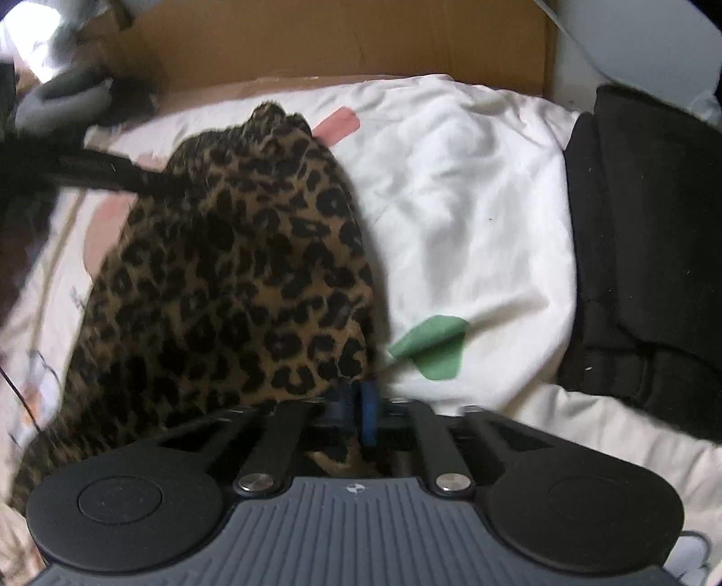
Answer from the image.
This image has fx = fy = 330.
- The point at (x=446, y=264) from the point at (x=458, y=225), distance?
A. 48 mm B. 32 mm
- B.
- I'm checking: the point at (x=331, y=433) further than 170 mm from the camera?
A. No B. Yes
- A.
- Now find how far the point at (x=331, y=433) is from the point at (x=260, y=372).
A. 105 mm B. 197 mm C. 372 mm D. 701 mm
- A.
- Is the camera closer to the point at (x=492, y=449) than to the point at (x=446, y=264)?
A. Yes B. No
- A.
- Which is more close to camera, the point at (x=155, y=132) or the point at (x=260, y=372)?
A. the point at (x=155, y=132) B. the point at (x=260, y=372)
- B.
- What's the distance to the point at (x=580, y=261) from the camera position?
A. 87 mm B. 166 mm
- B.
- How far does the camera sit from the point at (x=458, y=225)?
A. 118 mm B. 209 mm C. 369 mm
- B.
